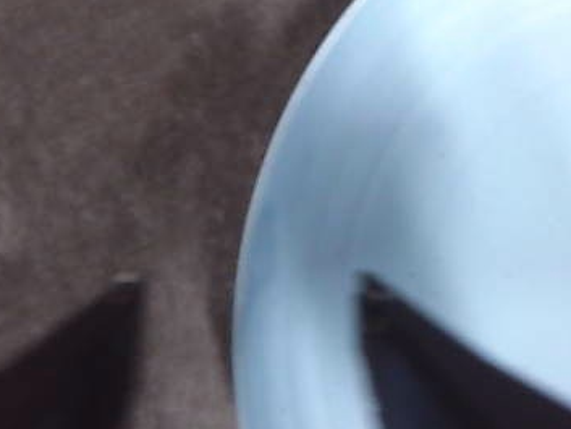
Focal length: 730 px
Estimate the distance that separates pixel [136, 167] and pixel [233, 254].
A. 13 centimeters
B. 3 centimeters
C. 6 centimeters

B. 3 centimeters

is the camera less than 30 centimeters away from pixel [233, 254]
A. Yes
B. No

A. Yes

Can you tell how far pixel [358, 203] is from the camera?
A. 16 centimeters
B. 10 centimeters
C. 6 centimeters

A. 16 centimeters

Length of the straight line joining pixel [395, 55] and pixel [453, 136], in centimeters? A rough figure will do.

2 centimeters

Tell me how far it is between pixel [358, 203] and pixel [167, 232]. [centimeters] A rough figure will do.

4 centimeters

